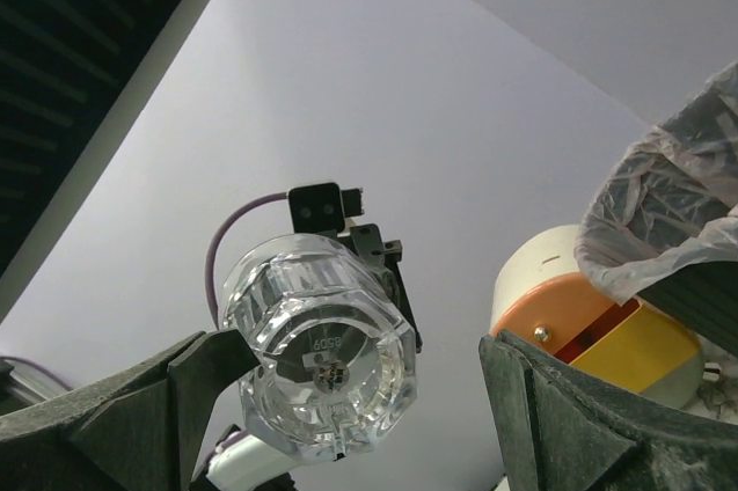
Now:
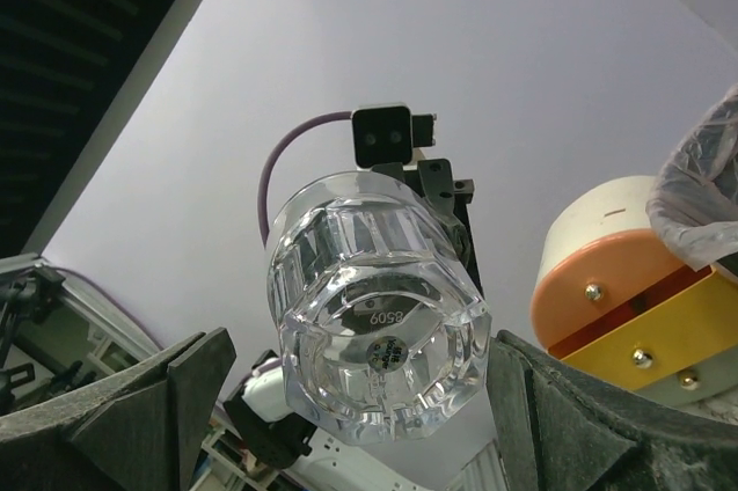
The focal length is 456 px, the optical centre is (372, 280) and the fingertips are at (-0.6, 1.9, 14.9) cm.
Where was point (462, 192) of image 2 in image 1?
[392, 251]
